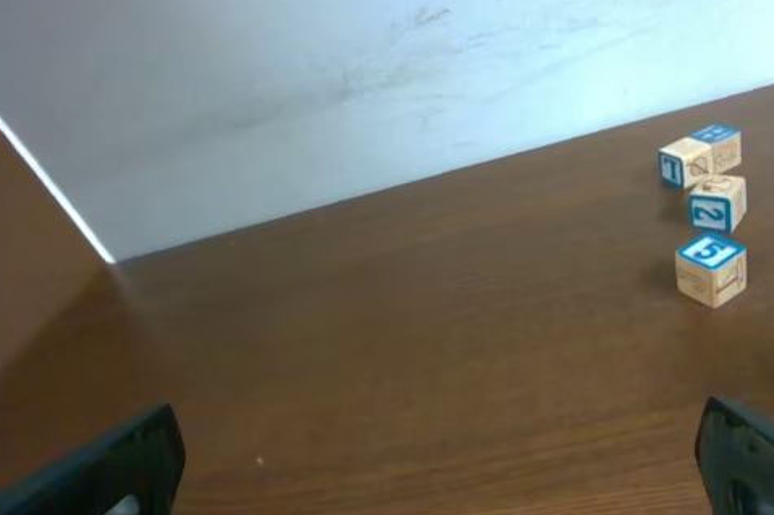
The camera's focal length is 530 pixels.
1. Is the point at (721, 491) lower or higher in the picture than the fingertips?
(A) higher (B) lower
B
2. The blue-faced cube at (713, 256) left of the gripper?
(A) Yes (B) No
B
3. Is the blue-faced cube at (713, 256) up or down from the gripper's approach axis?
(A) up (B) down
B
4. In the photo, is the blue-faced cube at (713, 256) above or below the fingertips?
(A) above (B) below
A
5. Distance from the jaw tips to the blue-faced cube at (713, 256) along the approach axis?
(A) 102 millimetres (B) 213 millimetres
B
